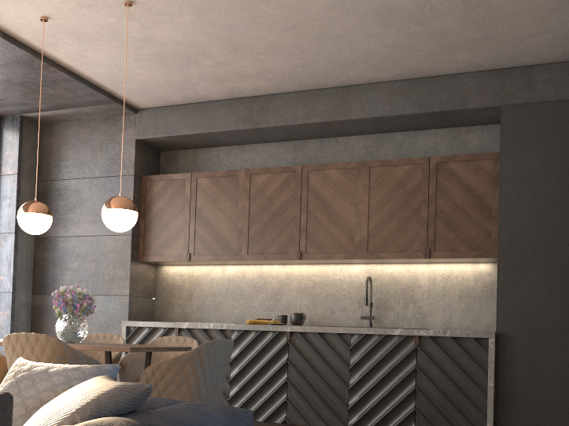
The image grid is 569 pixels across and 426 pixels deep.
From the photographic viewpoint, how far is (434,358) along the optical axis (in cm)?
554

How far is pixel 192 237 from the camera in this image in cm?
671

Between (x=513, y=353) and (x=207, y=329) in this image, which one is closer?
(x=513, y=353)

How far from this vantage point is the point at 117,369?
272 cm

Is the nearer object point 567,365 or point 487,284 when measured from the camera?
point 567,365

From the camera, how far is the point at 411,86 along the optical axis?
6.09 metres

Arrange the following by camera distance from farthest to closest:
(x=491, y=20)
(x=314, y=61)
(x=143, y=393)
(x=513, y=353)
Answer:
(x=314, y=61)
(x=513, y=353)
(x=491, y=20)
(x=143, y=393)

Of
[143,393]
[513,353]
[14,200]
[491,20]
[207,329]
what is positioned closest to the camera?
[143,393]

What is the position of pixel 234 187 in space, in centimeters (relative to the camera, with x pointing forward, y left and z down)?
(666, 47, -24)

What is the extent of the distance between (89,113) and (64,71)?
108 cm

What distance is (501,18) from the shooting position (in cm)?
500

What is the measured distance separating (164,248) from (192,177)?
0.75m

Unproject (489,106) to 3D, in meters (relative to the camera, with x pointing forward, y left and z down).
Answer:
(5.84, -1.63, -0.83)

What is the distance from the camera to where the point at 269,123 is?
6484 millimetres

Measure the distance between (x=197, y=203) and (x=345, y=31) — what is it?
91.2 inches

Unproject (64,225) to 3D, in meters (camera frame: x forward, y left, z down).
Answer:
(7.09, 2.26, 0.13)

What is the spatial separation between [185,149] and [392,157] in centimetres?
216

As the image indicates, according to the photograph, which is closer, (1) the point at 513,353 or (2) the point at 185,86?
(1) the point at 513,353

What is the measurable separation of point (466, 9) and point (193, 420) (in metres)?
3.63

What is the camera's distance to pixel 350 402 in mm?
5698

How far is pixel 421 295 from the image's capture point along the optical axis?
622 cm

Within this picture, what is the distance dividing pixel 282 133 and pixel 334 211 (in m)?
0.95

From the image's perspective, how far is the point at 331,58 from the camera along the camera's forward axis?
5.71m
